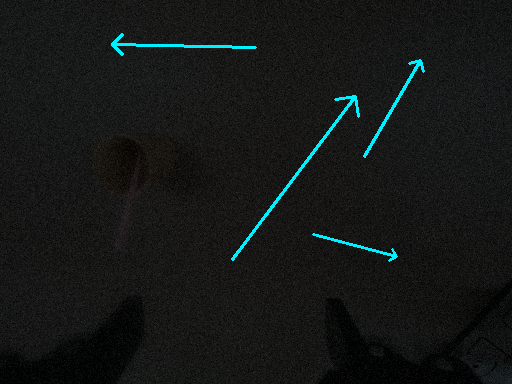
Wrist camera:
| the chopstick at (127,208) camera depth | 0.38 meters. |
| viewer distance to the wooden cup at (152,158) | 0.41 meters. |
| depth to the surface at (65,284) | 0.58 meters. |
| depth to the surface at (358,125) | 0.51 meters. |
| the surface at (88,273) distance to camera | 0.57 meters. |
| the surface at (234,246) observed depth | 0.56 meters. |
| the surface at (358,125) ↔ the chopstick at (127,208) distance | 0.38 meters. |
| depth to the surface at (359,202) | 0.54 meters. |
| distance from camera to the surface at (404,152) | 0.52 meters. |
